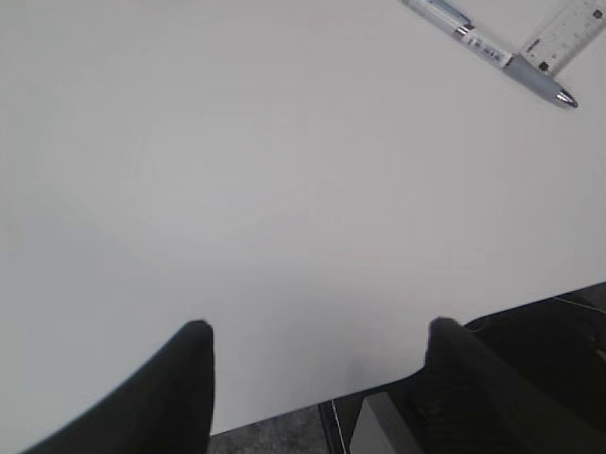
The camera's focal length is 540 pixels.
[INFO] further back: the spot at (285,279) or the spot at (575,349): the spot at (575,349)
[INFO] farther from camera (the spot at (372,453) vs the spot at (282,366)): the spot at (372,453)
[INFO] camera range to the spot at (330,215): 0.360 m
[INFO] lens-to-spot at (348,226) distance: 0.360 m
